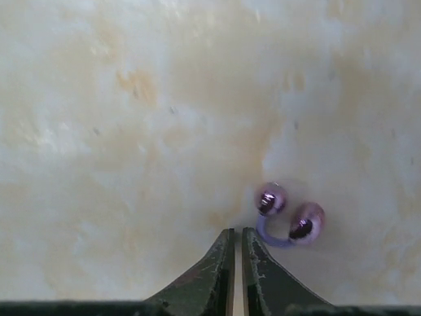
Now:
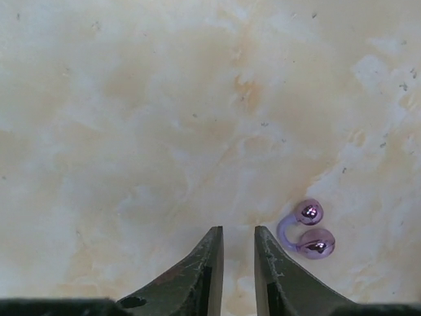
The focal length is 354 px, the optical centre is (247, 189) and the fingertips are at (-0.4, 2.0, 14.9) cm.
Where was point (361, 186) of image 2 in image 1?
[329, 137]
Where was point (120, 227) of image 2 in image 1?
[85, 267]
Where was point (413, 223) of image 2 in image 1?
out of view
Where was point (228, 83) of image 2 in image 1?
[112, 84]
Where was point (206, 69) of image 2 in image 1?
[83, 79]
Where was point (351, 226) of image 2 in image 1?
[342, 187]
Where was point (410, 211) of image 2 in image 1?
[416, 143]
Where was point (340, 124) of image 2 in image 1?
[263, 73]
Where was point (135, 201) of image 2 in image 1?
[86, 239]
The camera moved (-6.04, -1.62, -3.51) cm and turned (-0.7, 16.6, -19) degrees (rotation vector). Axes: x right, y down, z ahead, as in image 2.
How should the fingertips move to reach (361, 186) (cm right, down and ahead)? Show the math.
Match in image 1: (329, 137)
Lens distortion: small
Without the rotation = (329, 137) rotated by (0.7, -16.6, 19) degrees = (240, 146)
Parallax in x = 240 - 361 = -121 px
Pixels from centre = 240 - 247 = -7 px
Depth = (focal length * move right - pixels from centre * move ahead) / parallax = (354 * (-6.04) - (-7) * (-3.51)) / (-121) = (-2138.16 - 24.57) / (-121) = -2162.73 / (-121) = 17.9 cm
Right of the camera = (x - centre x) * depth / focal length = (361 - 247) * 17.9 / 354 = 5.8 cm
Down from the camera = (y - centre y) * depth / focal length = (186 - 189) * 17.9 / 354 = -0.2 cm
From the fingertips = (right, down, depth) - fingertips = (5.8, -0.2, 17.9) - (-0.4, 2.0, 14.9) = (6.2, -2.2, 3.0) cm
If I closed now, would that point be between the fingertips? no
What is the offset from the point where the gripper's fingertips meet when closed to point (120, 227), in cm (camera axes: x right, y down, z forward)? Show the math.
Match in image 1: (85, 267)
Lens distortion: small
Without the rotation = (85, 267) rotated by (0.7, -16.6, 19) degrees = (-82, 190)
Parallax in x = -82 - 120 = -202 px
Pixels from centre = -82 - 247 = -329 px
Depth = (focal length * move right - pixels from centre * move ahead) / parallax = (354 * (-6.04) - (-329) * (-3.51)) / (-202) = (-2138.16 - 1154.79) / (-202) = -3292.95 / (-202) = 16.3 cm
Right of the camera = (x - centre x) * depth / focal length = (120 - 247) * 16.3 / 354 = -5.8 cm
Down from the camera = (y - centre y) * depth / focal length = (227 - 189) * 16.3 / 354 = 1.7 cm
From the fingertips = (right, down, depth) - fingertips = (-5.8, 1.7, 16.3) - (-0.4, 2.0, 14.9) = (-5.4, -0.3, 1.4) cm
If I closed now, would that point be between the fingertips? no
